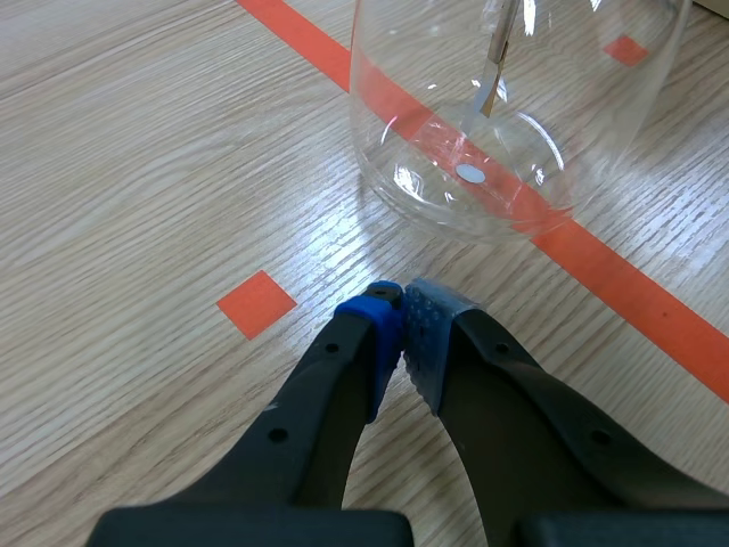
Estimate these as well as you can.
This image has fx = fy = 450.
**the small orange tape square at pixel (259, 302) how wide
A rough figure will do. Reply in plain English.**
The real width of the small orange tape square at pixel (259, 302) is roughly 2 centimeters.

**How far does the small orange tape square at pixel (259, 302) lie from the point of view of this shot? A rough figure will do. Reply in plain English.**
Relative to the camera, the small orange tape square at pixel (259, 302) sits at a depth of 15 centimeters.

